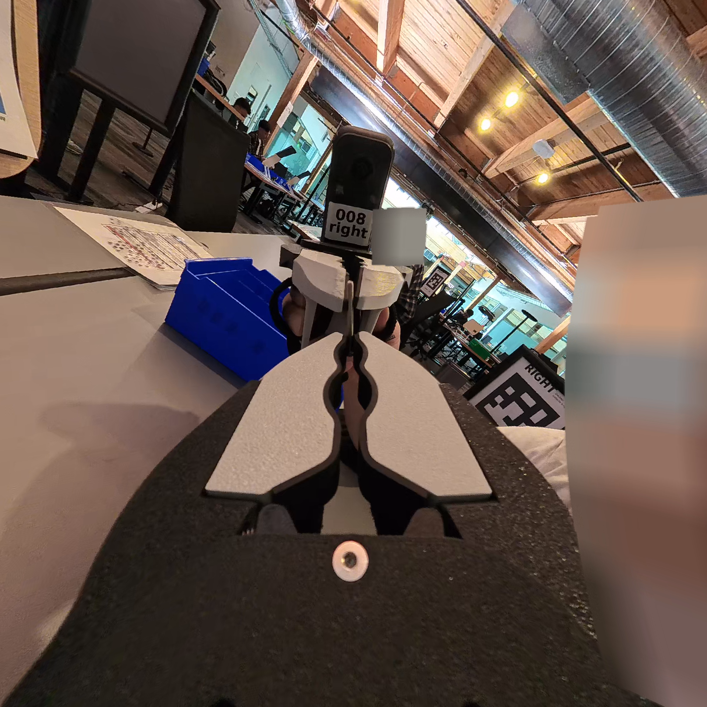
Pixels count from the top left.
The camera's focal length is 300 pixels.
Compute the depth of the spot at pixel column 347, row 68 in camera coordinates. Give it in inches.
Answer:
It's 182.9 inches away.
How far does the camera sit from the spot at pixel column 98, row 492 (inches)?
Answer:
Maybe 9.0 inches.
Which one is less deep in the scene, the spot at pixel column 675, row 119 or the spot at pixel column 11, row 109?
Answer:
Going with the spot at pixel column 11, row 109.
